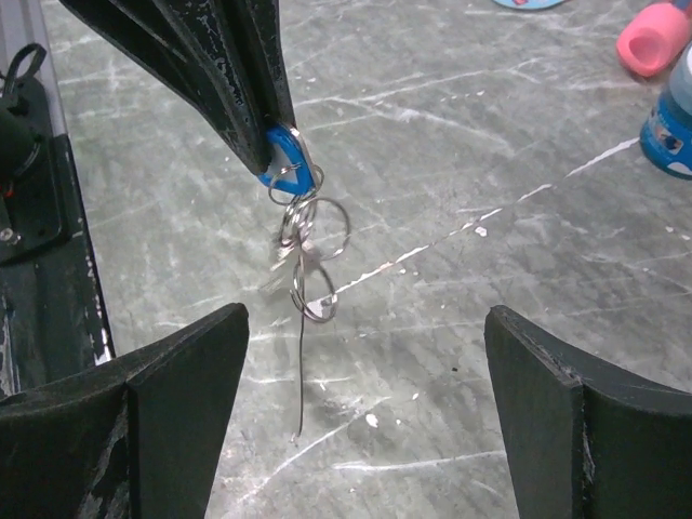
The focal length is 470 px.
From the camera's point of view, which is nearer: the spot at [169, 256] or the spot at [514, 278]?
A) the spot at [514, 278]
B) the spot at [169, 256]
Answer: A
Say the depth of the spot at [683, 308].
A) 129 mm
B) 63 mm
C) 264 mm
Answer: C
Compute the depth of the spot at [369, 210] in camera coordinates.
A) 2841 mm
B) 336 mm
C) 684 mm
D) 1394 mm
Answer: B
How far is the spot at [385, 404] from where the picture was taken?
A) 273 mm
B) 150 mm
Answer: A
Based on this photo, what's the distance between the spot at [683, 308] and the spot at [281, 273]?
A) 69 mm
B) 255 mm
C) 133 mm
D) 36 mm
Answer: B
Which lies at the greater depth: the spot at [471, 456] or the spot at [281, 273]?
A) the spot at [281, 273]
B) the spot at [471, 456]
Answer: A
Can you estimate how far the spot at [169, 256] is from the spot at [369, 210]?
A) 255 mm
B) 86 mm
C) 50 mm
D) 148 mm
Answer: D
